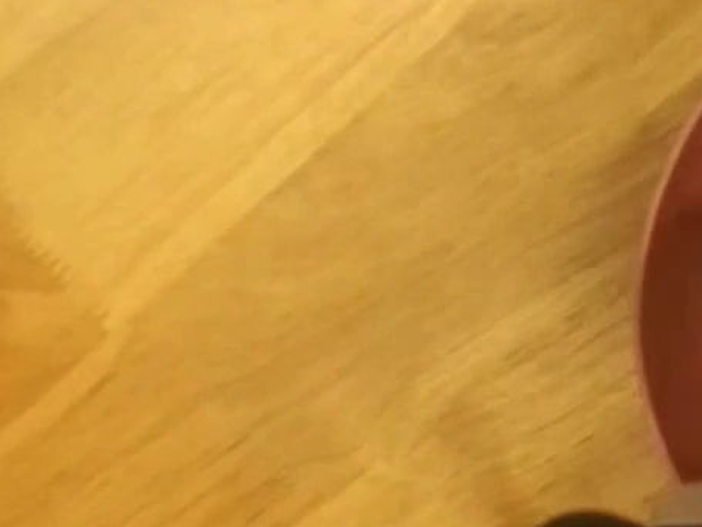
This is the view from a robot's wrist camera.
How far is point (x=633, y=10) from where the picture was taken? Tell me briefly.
About 29.1 centimetres from the camera.
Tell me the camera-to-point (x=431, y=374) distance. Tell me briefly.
About 33.0 centimetres.
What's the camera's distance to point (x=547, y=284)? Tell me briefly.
The depth is 31.5 centimetres.
